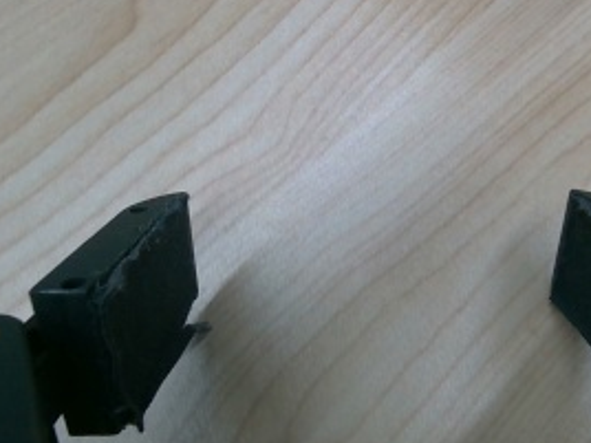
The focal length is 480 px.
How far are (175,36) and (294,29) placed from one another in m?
0.035

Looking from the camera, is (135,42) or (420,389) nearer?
(420,389)

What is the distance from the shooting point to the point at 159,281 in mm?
80

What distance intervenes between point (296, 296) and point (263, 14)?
8.6 centimetres

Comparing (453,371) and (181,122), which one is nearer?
(453,371)

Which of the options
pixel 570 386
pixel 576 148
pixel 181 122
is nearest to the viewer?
pixel 570 386

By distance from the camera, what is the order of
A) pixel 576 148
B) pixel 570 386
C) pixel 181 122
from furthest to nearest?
pixel 181 122 > pixel 576 148 > pixel 570 386

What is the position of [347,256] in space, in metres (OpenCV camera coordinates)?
(0.012, 0.008, 0.107)

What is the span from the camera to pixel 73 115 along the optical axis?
0.136 metres

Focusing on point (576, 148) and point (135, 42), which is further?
point (135, 42)

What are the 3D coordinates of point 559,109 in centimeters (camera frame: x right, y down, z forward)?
(6.6, -2.8, 11.5)

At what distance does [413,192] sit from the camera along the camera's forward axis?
11.1 cm

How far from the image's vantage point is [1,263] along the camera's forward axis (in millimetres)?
120

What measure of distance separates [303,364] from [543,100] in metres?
0.088

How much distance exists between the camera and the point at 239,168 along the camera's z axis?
12.1 centimetres

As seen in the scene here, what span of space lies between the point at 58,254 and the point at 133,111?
0.139ft

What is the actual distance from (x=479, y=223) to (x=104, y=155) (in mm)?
95

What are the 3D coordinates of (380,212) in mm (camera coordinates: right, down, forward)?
(20, -2, 110)

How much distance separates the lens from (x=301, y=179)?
117mm

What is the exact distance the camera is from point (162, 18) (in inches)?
5.81

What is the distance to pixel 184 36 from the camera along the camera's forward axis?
0.143 metres

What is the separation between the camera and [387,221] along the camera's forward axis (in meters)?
0.109
